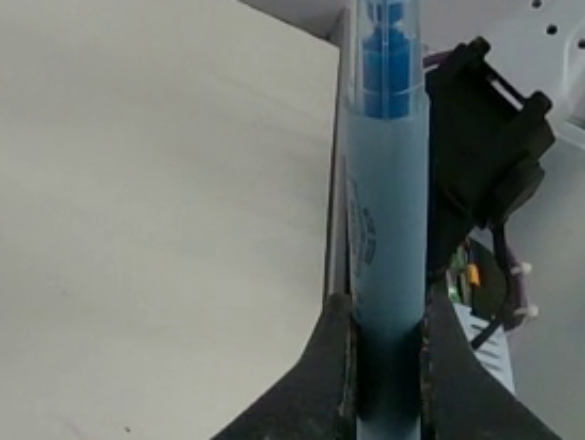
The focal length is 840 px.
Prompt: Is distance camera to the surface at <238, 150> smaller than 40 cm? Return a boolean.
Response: false

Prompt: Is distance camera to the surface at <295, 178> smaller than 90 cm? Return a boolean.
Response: true

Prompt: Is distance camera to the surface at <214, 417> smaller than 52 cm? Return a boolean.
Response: true

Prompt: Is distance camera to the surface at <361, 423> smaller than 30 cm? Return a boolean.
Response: true

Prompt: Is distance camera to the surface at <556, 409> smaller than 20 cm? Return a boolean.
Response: false

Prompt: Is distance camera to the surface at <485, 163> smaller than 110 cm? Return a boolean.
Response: true

